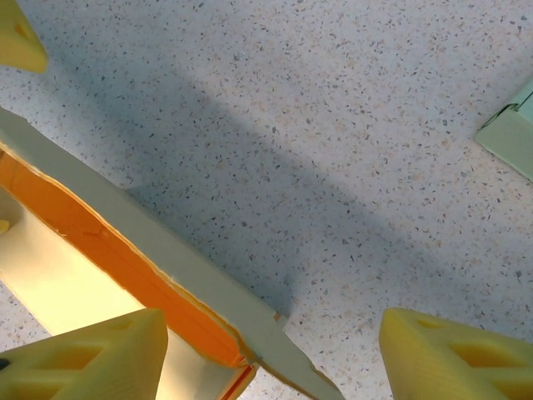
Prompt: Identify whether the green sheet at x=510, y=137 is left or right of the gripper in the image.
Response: right

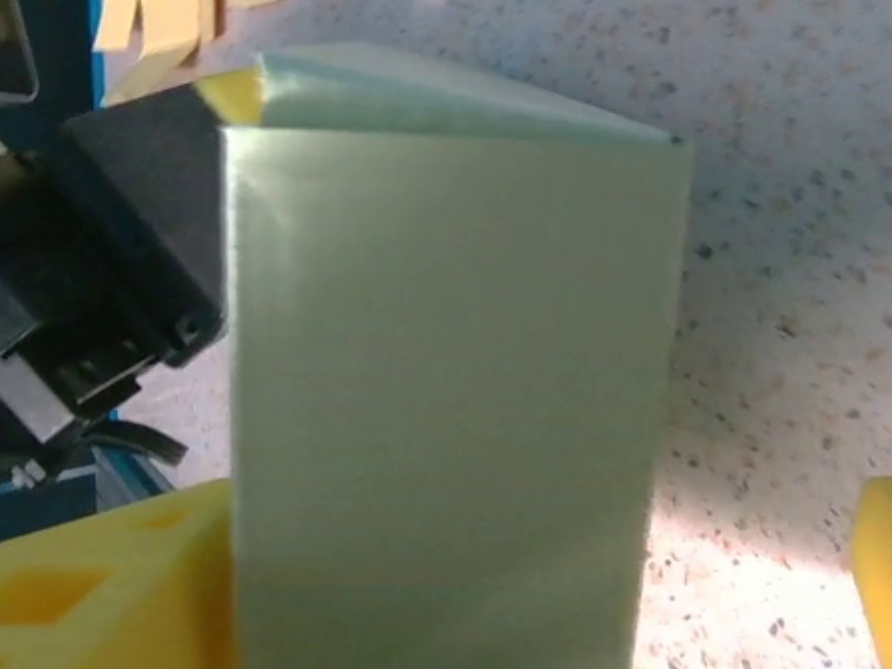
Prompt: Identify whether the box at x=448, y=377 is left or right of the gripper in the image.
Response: left

